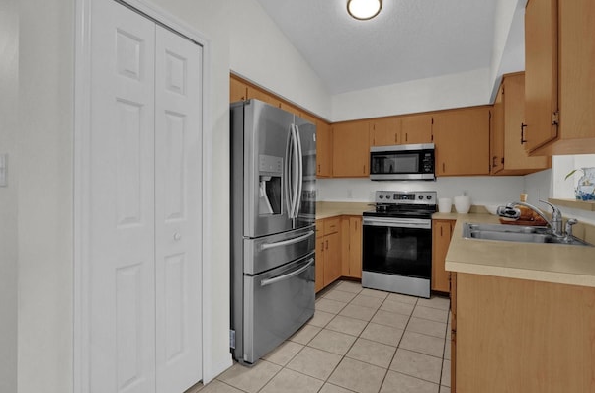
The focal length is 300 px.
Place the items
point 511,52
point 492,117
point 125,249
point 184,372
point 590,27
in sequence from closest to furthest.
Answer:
point 590,27 < point 125,249 < point 184,372 < point 511,52 < point 492,117

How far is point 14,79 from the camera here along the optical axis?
1.11 m

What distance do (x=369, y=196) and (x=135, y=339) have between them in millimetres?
3493

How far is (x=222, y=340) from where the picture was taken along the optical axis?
6.67 ft

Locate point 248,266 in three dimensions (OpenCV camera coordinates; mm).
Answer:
(-340, 484, 2103)

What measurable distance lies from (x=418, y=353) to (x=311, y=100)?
2.92 metres

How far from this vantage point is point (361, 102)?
4.21 metres

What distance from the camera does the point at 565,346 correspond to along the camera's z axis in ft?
3.63

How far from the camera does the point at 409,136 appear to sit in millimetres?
3854

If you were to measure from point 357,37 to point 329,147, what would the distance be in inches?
62.0

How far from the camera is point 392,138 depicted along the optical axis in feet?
13.0

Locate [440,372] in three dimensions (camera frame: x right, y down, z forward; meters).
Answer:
(0.95, 1.18, 2.02)

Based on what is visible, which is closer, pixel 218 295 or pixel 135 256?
pixel 135 256

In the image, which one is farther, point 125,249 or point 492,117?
point 492,117

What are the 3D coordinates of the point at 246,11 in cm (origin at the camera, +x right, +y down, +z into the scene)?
(-44, -160, 256)

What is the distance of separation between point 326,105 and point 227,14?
235cm

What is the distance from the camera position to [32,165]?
1123 millimetres

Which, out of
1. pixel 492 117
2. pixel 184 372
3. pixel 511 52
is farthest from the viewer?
pixel 492 117

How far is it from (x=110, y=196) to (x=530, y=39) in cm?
213

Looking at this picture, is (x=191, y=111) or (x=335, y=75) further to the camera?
(x=335, y=75)

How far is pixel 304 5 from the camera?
2742mm

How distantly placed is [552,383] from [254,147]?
73.9 inches

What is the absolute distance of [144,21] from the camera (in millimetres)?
1534
